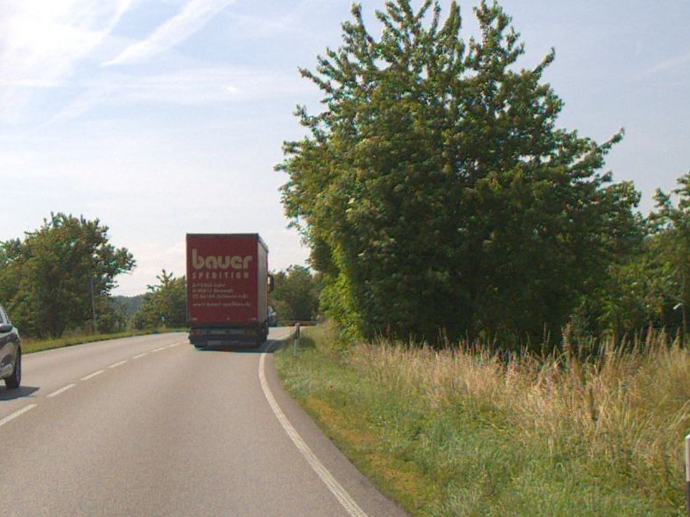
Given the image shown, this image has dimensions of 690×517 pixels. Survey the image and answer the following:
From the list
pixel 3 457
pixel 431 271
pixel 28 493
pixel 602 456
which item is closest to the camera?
pixel 28 493

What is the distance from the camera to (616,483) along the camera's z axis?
11680 millimetres

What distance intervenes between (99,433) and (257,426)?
2184mm

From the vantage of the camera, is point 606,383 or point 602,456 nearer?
point 602,456

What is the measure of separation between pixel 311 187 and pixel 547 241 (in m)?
7.46

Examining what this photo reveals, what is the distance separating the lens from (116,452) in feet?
47.6

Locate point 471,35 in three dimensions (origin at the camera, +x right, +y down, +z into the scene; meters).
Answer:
(3.18, -5.41, 36.81)

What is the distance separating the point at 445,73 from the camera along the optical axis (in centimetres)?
3513

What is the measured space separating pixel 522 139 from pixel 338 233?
16.1 ft

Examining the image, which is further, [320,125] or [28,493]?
[320,125]

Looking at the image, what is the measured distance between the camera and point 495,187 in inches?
1282

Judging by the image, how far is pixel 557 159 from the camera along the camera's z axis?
3729 cm

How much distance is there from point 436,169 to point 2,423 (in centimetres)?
1794

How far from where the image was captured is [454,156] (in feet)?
114

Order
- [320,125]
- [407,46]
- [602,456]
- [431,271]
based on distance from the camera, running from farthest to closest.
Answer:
[320,125] > [407,46] > [431,271] > [602,456]

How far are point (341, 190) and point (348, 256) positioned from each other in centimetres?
162

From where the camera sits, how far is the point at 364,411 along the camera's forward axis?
20.9 meters

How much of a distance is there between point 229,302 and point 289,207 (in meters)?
6.14

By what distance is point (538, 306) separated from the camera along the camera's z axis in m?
36.7

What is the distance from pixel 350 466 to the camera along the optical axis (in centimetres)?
1391

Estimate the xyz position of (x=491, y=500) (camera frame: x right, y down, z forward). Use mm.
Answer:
(1085, 1732, 10730)

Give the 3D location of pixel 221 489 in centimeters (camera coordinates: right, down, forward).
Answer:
(-105, 188, 1198)

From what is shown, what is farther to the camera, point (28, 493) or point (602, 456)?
point (602, 456)
